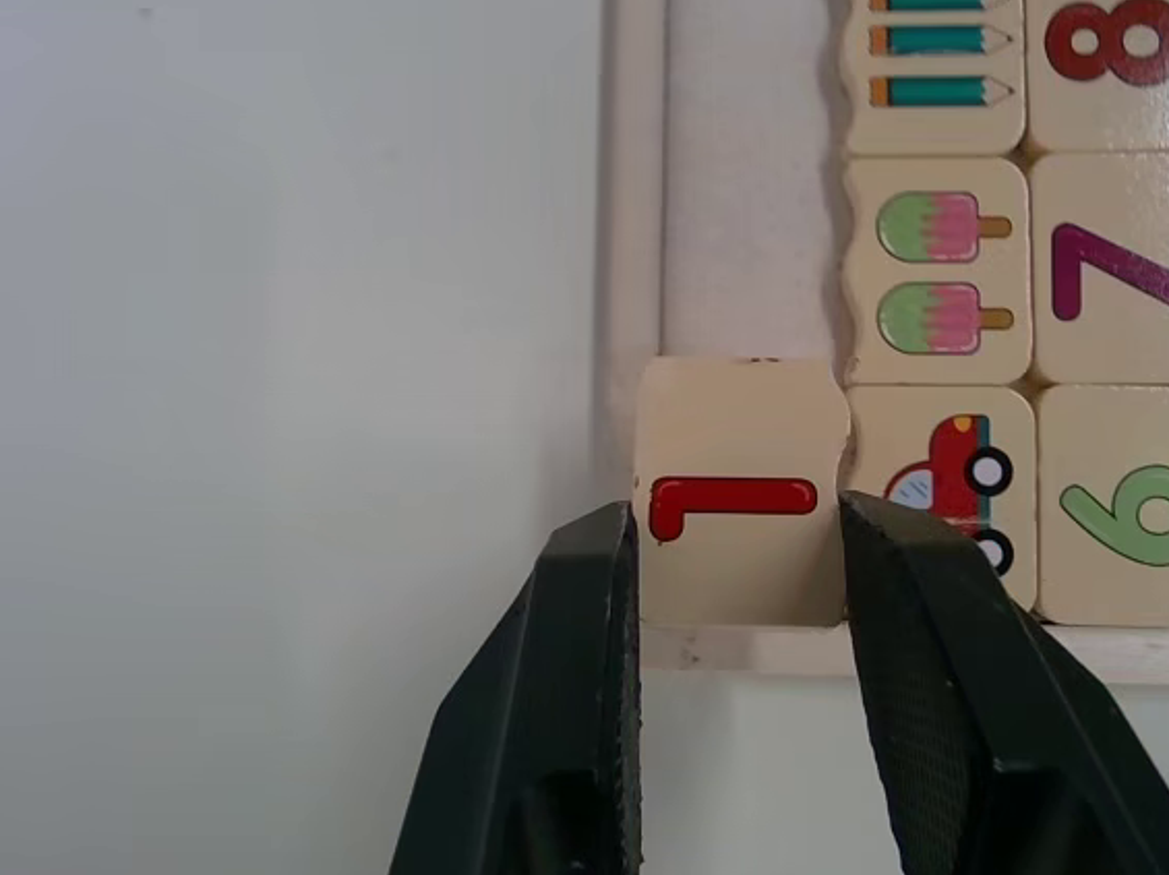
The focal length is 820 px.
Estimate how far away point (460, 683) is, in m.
0.068
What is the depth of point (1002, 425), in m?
0.121
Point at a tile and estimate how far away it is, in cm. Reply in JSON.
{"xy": [1132, 458], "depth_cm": 12.0}
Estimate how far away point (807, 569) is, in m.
0.097
